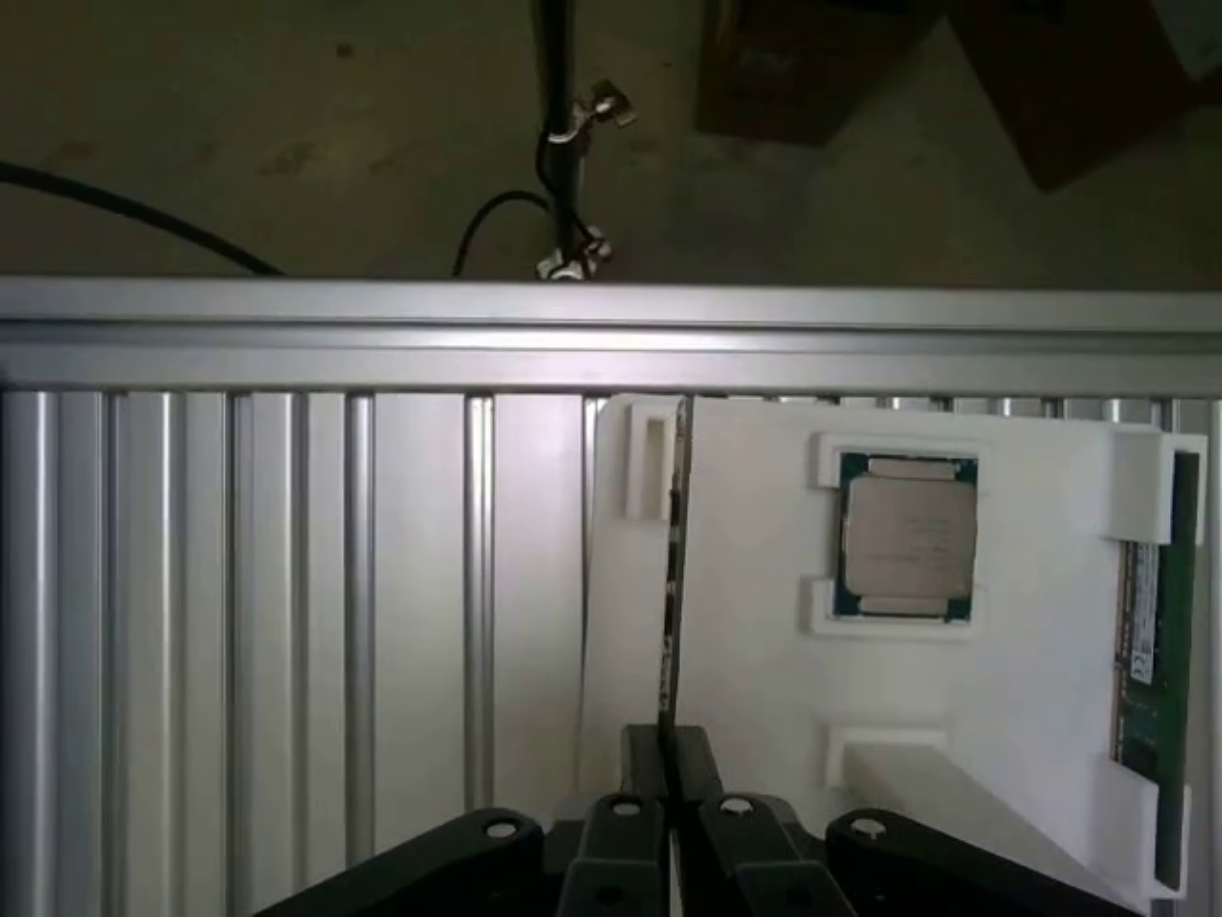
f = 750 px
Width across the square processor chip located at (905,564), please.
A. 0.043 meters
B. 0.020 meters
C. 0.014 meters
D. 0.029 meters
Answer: A
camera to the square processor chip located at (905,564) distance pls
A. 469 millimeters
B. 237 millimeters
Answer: B
